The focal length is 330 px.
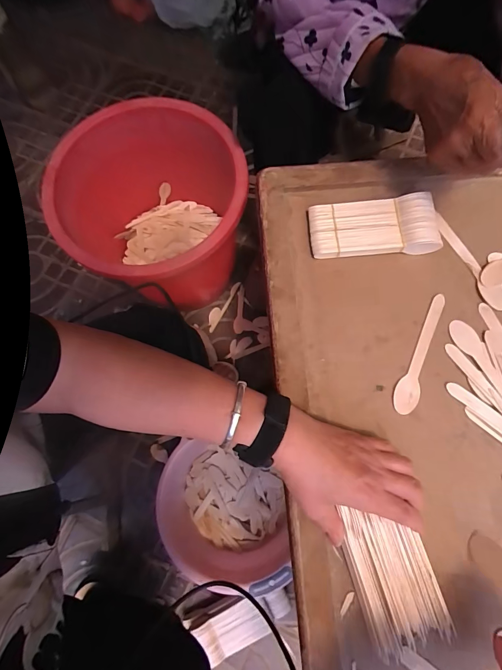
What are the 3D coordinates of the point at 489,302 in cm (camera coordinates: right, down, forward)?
(29.7, -4.0, 41.2)

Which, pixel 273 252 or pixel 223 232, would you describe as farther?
pixel 223 232

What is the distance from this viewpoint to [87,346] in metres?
0.28

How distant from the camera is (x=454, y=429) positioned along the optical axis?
0.37 m

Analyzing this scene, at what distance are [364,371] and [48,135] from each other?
1.42 metres

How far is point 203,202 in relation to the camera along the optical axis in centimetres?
91.0

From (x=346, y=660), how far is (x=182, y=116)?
2.898ft

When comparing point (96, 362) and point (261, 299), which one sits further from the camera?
point (261, 299)

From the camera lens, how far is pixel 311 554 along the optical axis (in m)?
0.34

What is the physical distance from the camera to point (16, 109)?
3.909 feet

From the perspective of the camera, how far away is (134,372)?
289 mm

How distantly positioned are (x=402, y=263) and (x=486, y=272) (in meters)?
0.11

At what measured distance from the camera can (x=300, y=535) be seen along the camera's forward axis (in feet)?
1.11

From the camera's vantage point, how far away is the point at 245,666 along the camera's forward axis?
0.69 meters

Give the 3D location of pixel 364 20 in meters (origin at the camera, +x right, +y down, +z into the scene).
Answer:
(0.131, -0.363, 0.381)

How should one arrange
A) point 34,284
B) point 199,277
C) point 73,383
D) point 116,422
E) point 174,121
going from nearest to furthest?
point 73,383 → point 116,422 → point 174,121 → point 199,277 → point 34,284

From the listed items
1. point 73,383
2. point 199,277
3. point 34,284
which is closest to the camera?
point 73,383

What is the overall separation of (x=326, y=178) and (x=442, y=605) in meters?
0.50

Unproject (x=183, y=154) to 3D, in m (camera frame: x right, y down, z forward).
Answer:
(-0.161, -0.428, 0.782)

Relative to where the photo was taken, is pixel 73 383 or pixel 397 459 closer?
pixel 73 383

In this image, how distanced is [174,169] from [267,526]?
0.88 m

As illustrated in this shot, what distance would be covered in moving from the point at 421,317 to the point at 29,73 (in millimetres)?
1534

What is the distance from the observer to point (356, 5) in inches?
15.55
